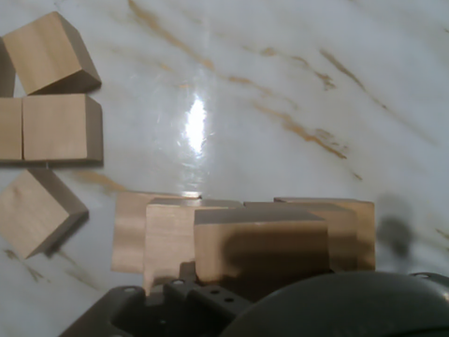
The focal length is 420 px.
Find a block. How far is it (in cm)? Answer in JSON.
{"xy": [56, 70], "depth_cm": 32.2}
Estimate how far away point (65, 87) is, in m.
0.341
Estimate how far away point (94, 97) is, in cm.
37.0
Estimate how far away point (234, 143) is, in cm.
36.1
